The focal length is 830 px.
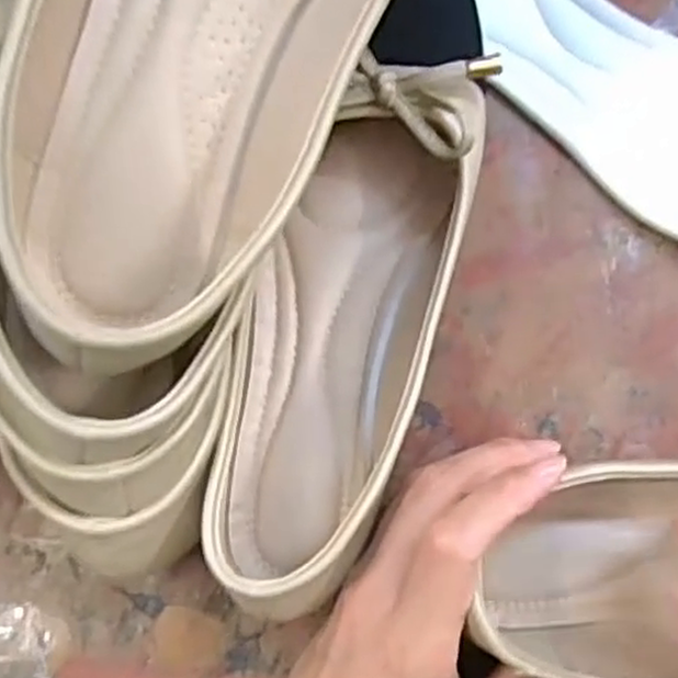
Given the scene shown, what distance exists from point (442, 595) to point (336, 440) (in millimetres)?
89

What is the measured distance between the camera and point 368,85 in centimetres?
30.2

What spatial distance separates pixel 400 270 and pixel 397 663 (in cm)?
14.7

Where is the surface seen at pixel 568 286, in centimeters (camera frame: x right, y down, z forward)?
(9.1, -2.0, 32.8)

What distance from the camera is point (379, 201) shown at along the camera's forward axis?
1.084ft

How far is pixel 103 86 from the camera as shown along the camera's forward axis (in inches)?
9.87

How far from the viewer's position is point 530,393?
0.324 meters

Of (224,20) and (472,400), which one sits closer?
(224,20)

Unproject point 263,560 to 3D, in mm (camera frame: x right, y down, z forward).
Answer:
(-28, 83, 310)

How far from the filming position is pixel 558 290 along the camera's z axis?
32.8cm

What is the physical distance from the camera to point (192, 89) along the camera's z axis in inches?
10.06

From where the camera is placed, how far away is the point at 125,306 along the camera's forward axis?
0.866ft

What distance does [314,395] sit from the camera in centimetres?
32.1

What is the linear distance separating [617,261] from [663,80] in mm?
71

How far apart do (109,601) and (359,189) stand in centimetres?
19.4

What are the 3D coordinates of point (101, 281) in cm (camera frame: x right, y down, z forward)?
(-7.2, -1.7, 26.1)

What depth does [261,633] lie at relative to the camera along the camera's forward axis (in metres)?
0.326

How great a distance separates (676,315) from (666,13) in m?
0.119

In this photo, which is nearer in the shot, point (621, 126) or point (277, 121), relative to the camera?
point (277, 121)

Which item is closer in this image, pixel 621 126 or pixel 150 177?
pixel 150 177

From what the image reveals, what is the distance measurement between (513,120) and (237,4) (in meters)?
0.128
